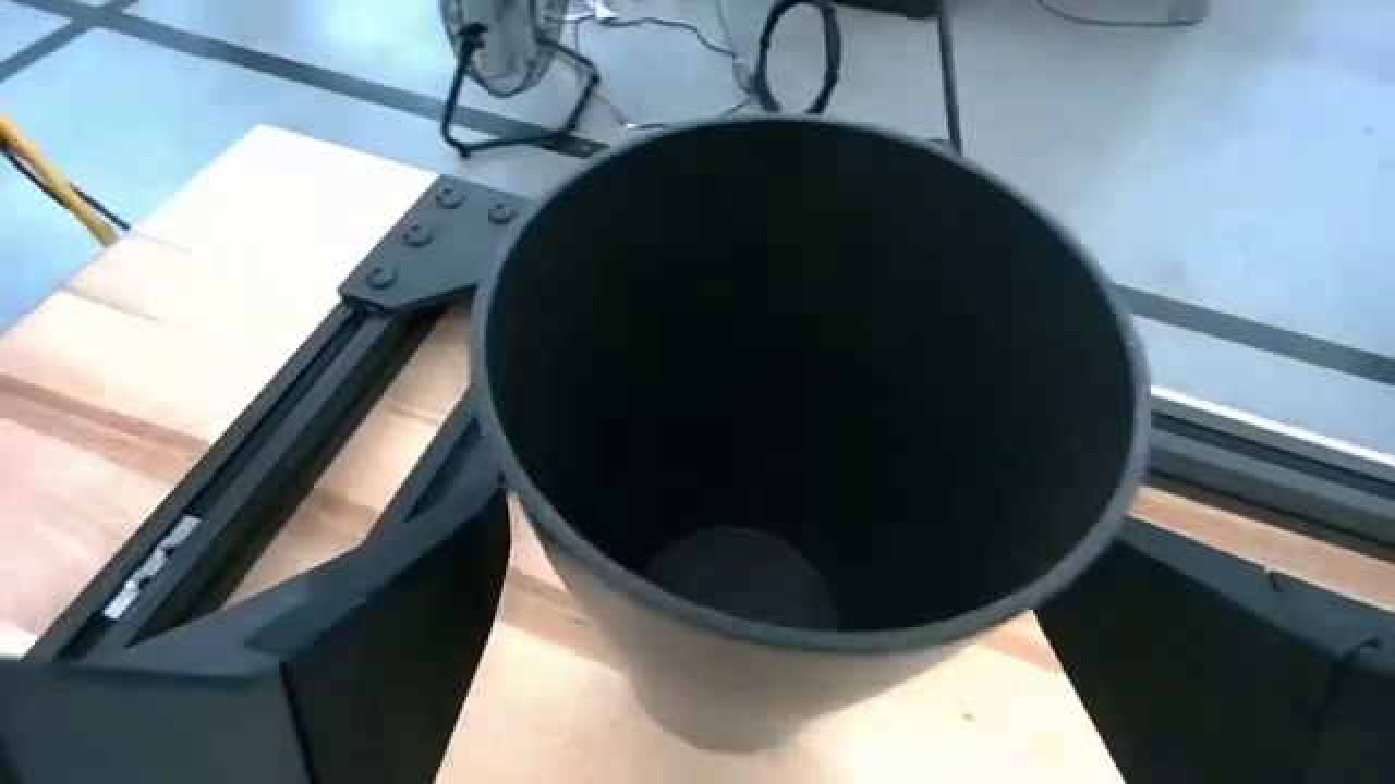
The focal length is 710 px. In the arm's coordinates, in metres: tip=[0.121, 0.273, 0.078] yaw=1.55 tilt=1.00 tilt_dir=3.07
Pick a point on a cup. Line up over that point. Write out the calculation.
Cup: at (807, 414)
Where the gripper would land: (716, 682)
Offset right in the image ≈ 0.012 m
Offset up in the image ≈ 0.035 m
Image right, in the arm's axes = (cos(yaw), sin(yaw)) = (cos(1.55), sin(1.55)) = (0.021, 1.000)
Image up, in the arm's axes = (-sin(yaw), cos(yaw)) = (-1.000, 0.021)
Move = offset right × image right + offset up × image up = 0.012 × (0.021, 1.000) + 0.035 × (-1.000, 0.021) = (-0.035, 0.013) m
New position = tip + move = (0.121, 0.273) + (-0.035, 0.013) = (0.086, 0.286) m
Distance to move = √((-0.035)² + 0.013²) = 0.037 m
Already lined up (within 0.02 m)? 0.037 ≥ 0.02, so no
